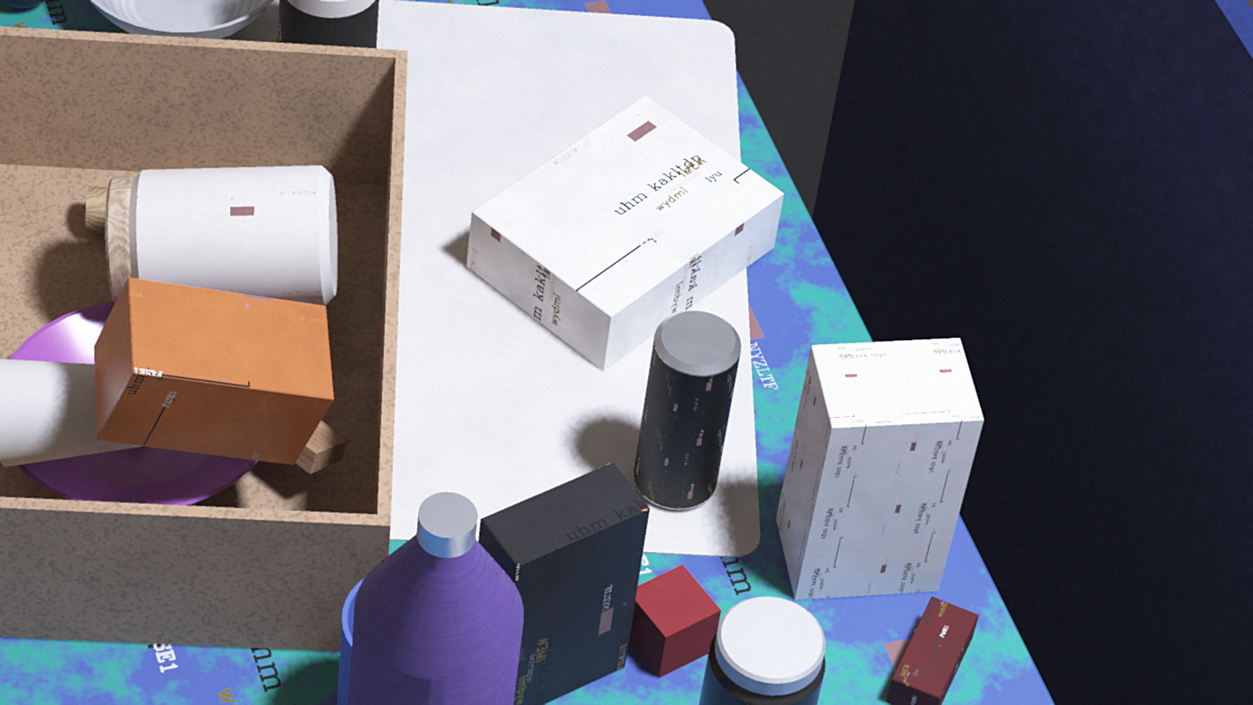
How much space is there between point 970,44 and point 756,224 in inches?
14.10

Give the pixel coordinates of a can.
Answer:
[686, 409]

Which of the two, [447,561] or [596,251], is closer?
[447,561]

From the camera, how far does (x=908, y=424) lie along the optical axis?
1966mm

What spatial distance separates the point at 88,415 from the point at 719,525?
15.64 inches

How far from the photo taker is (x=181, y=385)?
6.356ft

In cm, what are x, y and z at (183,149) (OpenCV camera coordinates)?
(-29.5, -13.5, 225.0)

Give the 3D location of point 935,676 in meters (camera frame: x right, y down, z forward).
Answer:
(0.185, 0.194, 2.016)

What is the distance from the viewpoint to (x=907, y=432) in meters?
1.971

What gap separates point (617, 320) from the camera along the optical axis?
2.159 m

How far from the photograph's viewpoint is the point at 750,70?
11.392ft

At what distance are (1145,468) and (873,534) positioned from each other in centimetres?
37.9

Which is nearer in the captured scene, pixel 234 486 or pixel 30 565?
pixel 30 565

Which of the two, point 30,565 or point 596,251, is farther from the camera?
point 596,251

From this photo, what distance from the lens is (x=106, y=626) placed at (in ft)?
6.539

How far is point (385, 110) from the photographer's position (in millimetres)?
2227

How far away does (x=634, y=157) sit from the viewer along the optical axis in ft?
7.375

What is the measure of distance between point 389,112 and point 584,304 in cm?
19.3
